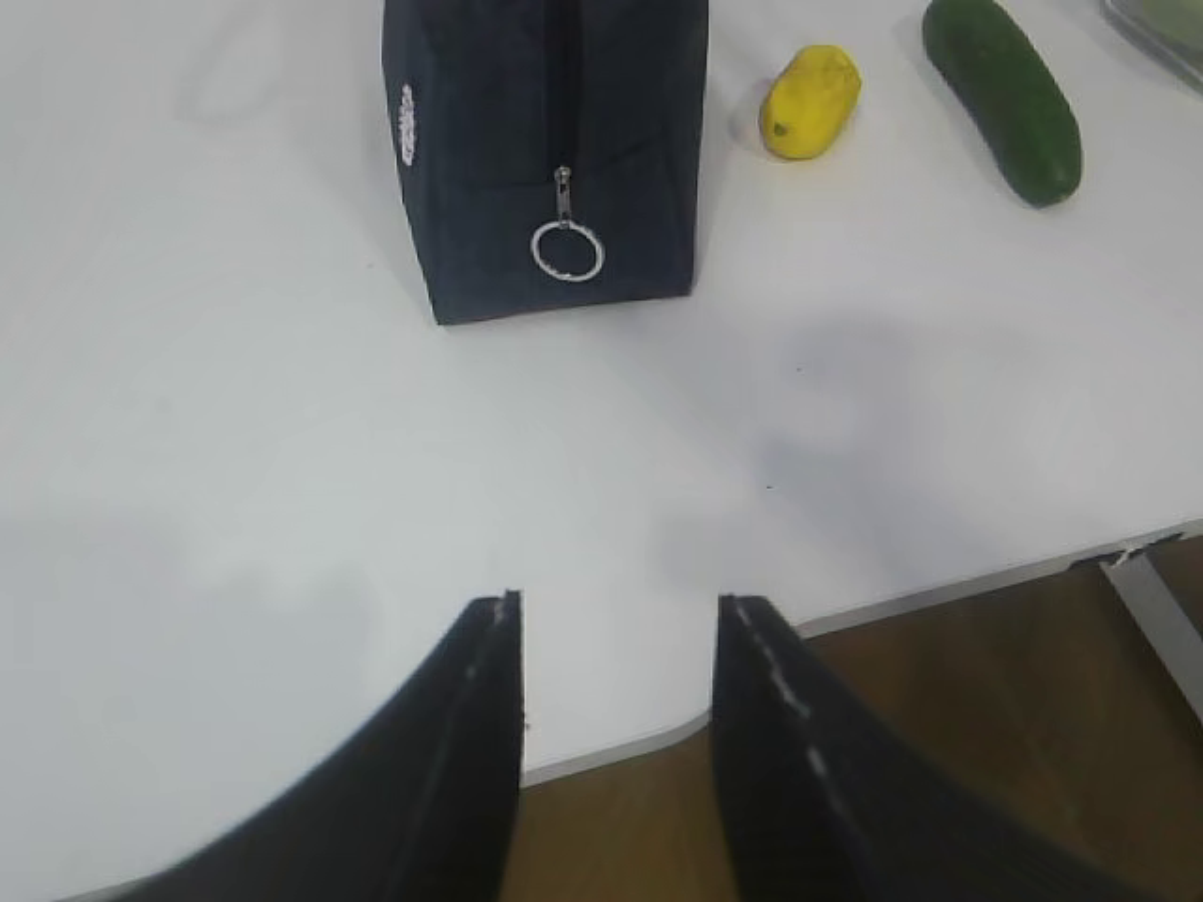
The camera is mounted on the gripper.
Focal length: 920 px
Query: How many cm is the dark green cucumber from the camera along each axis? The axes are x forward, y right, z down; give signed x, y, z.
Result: (49.6, 20.3, -19.4)
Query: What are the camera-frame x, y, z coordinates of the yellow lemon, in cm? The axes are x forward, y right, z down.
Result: (46.8, 10.7, -16.2)
